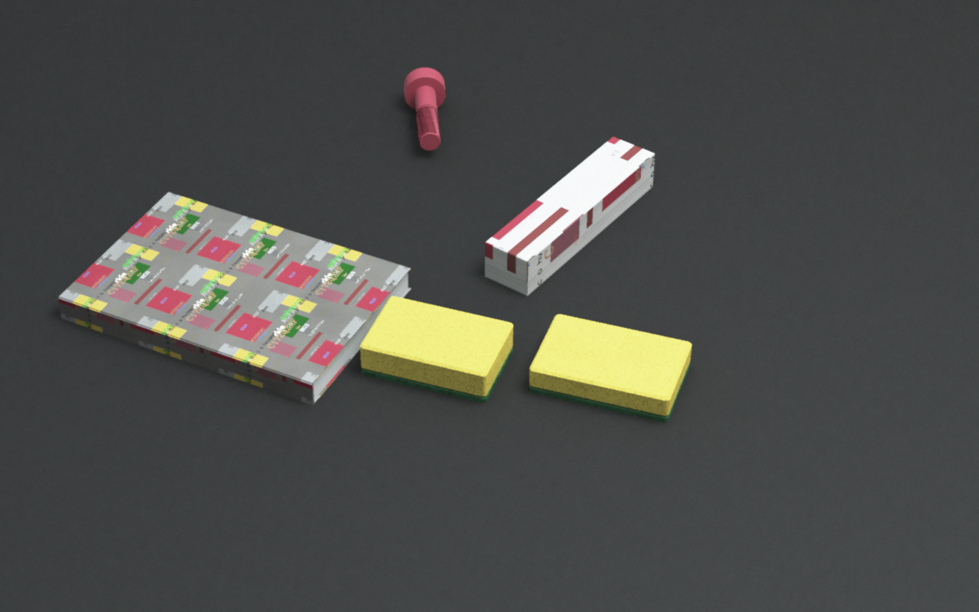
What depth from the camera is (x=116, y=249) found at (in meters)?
1.755

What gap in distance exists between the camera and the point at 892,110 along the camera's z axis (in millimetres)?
1963

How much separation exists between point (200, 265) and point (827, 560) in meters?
0.576

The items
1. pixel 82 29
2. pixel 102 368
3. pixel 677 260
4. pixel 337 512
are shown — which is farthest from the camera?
pixel 82 29

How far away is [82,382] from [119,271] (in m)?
0.118

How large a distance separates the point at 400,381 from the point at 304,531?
0.175 metres

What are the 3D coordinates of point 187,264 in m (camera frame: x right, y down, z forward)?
(-0.251, -0.035, 1.740)

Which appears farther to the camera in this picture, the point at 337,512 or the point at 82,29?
the point at 82,29

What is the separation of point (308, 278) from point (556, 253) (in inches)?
8.20

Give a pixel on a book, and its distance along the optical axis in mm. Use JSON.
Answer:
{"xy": [235, 296], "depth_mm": 1707}

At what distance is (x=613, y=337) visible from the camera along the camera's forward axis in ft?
5.459

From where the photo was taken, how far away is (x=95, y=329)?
5.601ft

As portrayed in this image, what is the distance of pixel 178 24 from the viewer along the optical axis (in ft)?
6.809

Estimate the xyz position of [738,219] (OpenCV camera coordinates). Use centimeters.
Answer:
(21.7, -7.6, 183.0)

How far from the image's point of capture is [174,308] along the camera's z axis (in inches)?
66.72

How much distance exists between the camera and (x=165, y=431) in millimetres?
1614

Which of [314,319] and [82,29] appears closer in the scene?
[314,319]

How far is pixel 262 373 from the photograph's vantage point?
5.392 feet
